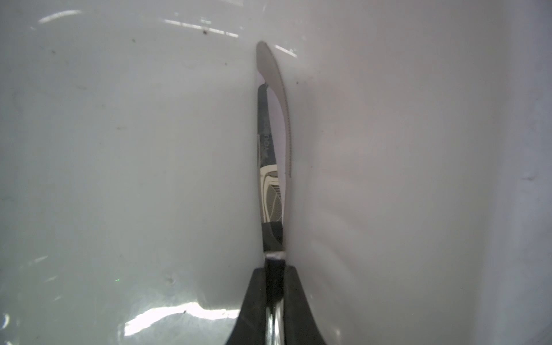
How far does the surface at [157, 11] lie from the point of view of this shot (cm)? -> 8.1 centimeters.
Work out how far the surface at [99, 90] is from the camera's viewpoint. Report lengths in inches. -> 3.2 inches.
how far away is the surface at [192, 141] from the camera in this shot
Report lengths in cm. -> 8.7 centimeters.
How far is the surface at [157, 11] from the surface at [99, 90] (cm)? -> 3.9 centimeters.
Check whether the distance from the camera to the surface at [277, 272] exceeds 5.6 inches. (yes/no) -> No.
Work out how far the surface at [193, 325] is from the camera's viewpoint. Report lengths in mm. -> 96 millimeters.
